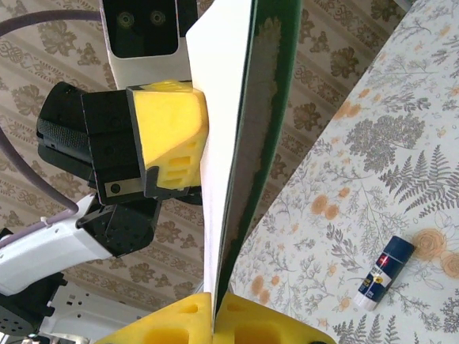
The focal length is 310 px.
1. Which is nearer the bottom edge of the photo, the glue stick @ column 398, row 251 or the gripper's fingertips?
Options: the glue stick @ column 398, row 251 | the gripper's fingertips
the gripper's fingertips
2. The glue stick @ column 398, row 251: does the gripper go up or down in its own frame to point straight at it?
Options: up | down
down
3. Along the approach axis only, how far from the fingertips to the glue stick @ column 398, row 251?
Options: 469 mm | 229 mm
229 mm
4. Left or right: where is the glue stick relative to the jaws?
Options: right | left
right
